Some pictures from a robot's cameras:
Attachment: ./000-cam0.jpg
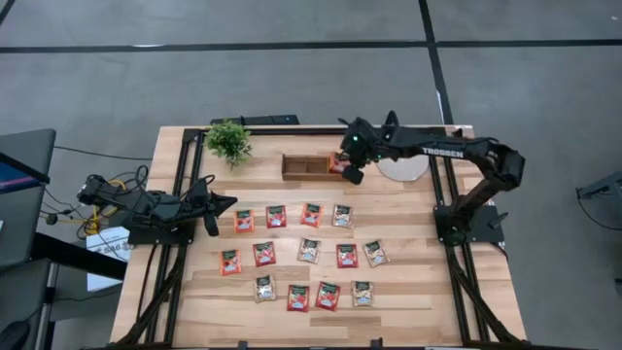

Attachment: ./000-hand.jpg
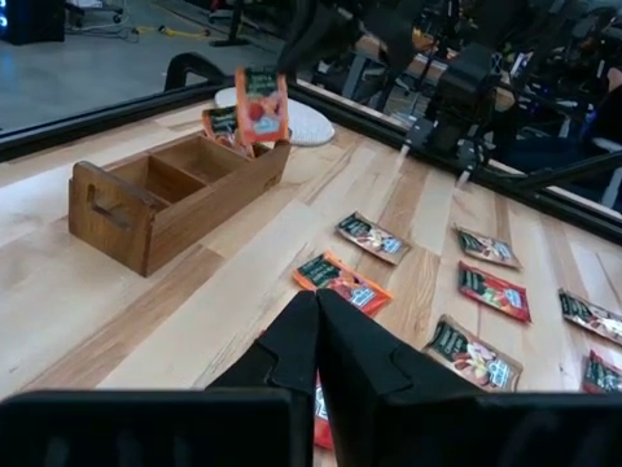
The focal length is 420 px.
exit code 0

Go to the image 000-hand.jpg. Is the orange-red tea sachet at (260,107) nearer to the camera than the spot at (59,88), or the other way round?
The orange-red tea sachet at (260,107)

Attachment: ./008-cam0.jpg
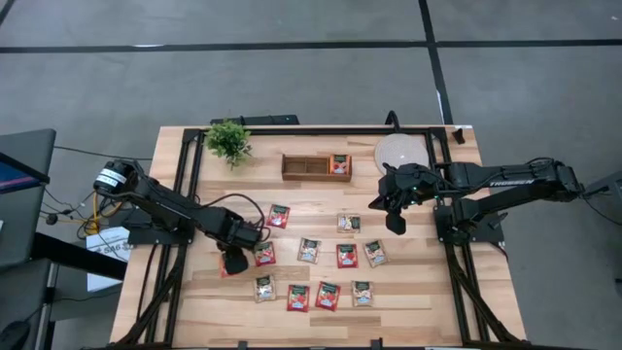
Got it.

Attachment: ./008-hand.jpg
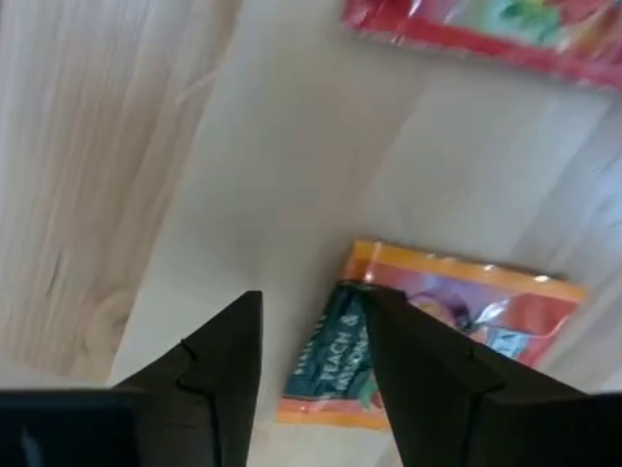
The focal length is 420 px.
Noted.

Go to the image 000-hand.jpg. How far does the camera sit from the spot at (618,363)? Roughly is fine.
42 cm

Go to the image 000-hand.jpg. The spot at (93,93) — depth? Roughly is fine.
254 cm

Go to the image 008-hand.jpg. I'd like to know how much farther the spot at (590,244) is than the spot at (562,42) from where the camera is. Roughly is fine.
3 cm

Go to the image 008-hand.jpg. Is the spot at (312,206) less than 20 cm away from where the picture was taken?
Yes

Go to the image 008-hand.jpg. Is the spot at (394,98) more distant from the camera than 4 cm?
Yes

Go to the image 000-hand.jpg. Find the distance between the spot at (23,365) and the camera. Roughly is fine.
22 cm

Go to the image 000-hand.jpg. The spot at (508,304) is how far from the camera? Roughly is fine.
44 cm

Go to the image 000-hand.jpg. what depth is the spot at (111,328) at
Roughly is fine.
26 cm

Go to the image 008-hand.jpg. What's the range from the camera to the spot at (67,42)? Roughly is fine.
9 cm

